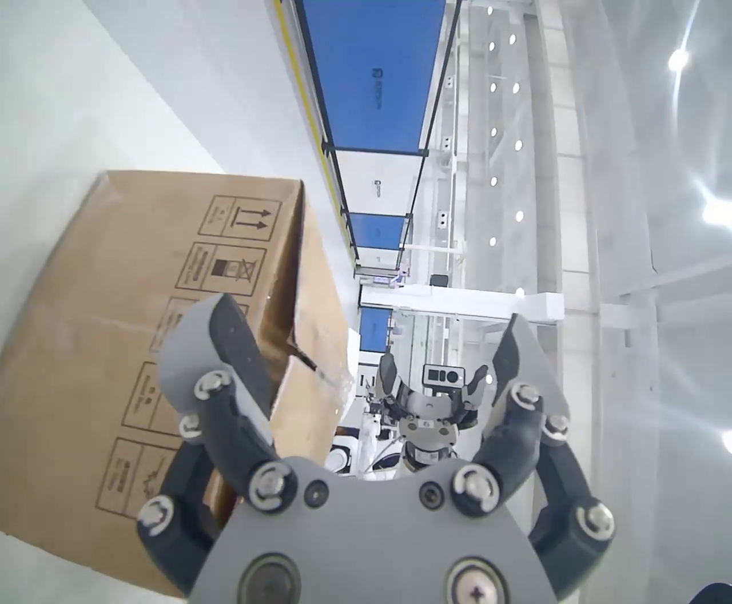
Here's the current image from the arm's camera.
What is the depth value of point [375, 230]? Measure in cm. Roughly 478.7 centimetres.
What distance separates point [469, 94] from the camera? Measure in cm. 664.8 centimetres from the camera.
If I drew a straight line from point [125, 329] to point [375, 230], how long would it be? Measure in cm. Looks like 480.0 centimetres.
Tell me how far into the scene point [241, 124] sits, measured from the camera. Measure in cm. Estimated at 143.5 centimetres.
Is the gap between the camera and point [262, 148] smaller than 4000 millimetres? Yes
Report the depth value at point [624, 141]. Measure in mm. About 3823 millimetres.
